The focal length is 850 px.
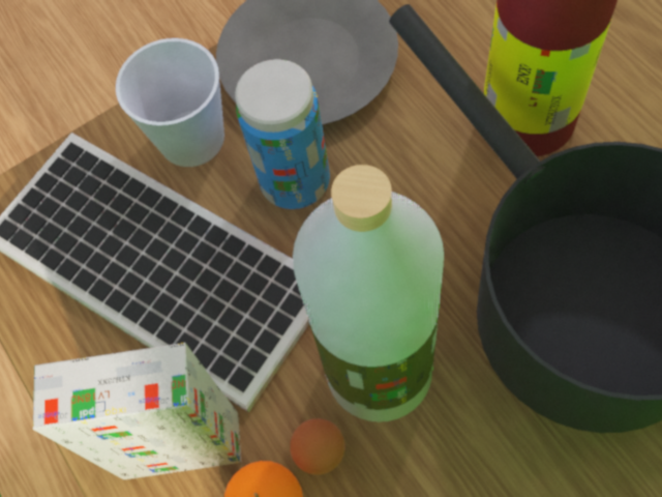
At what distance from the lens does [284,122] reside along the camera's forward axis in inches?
25.39

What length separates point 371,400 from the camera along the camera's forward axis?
0.624 m

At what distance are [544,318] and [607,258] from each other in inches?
3.10

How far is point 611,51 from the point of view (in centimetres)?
81.7

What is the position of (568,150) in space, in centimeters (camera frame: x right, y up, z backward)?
(18.1, 7.4, -64.5)

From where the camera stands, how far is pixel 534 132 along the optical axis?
73.7cm

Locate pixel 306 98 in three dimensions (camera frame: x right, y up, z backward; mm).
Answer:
(-19, 115, -649)

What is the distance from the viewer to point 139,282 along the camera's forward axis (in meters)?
0.736

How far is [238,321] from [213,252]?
0.070m

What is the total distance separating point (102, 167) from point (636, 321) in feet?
1.615

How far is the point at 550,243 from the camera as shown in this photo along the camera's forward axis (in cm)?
73.4

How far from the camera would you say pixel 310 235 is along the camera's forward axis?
475 millimetres

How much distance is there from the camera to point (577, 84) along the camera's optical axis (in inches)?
26.91

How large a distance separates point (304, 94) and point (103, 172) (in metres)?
0.239

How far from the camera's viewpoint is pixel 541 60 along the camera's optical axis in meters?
0.648

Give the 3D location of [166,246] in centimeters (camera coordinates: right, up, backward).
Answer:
(-14.6, 0.1, -74.9)

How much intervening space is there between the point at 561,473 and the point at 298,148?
0.327 m

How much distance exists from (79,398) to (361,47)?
46.7 cm
